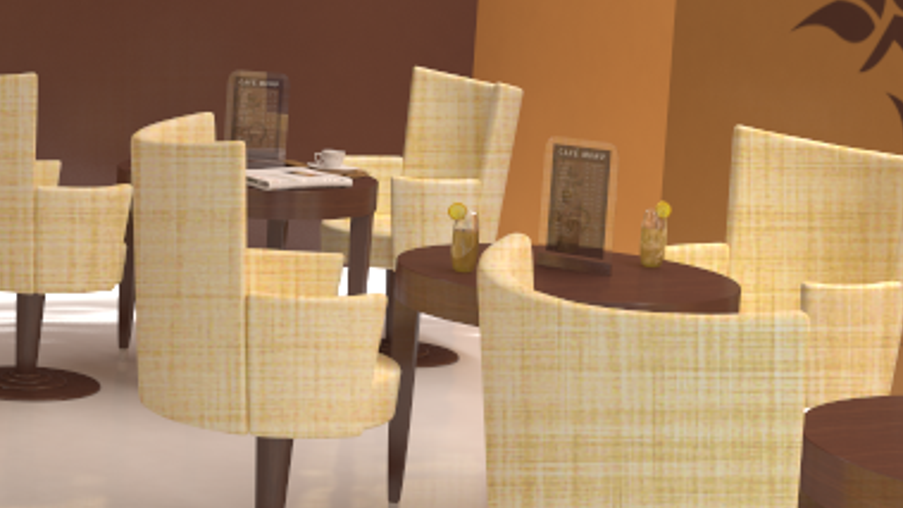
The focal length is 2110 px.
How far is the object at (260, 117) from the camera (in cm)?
711.0
